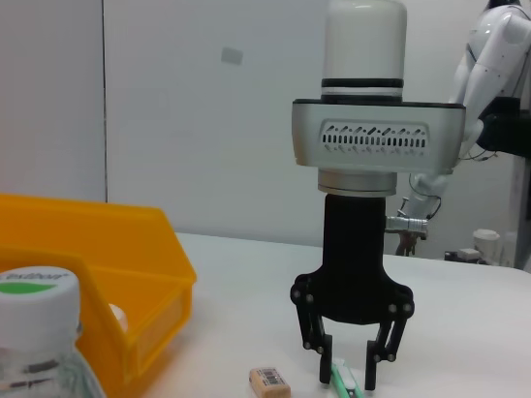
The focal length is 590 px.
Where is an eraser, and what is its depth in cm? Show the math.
Position in the image: (266, 382)
Endpoints: (250, 382), (286, 382)
Apparent span = 286 - 250 = 36 px
Real span: about 2.9 cm
Distance from the camera = focal length * real span / apparent span = 590 * 2.9 / 36 = 47.5 cm
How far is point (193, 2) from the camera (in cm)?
83.9
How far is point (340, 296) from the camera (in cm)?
44.3
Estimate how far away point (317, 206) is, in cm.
83.7
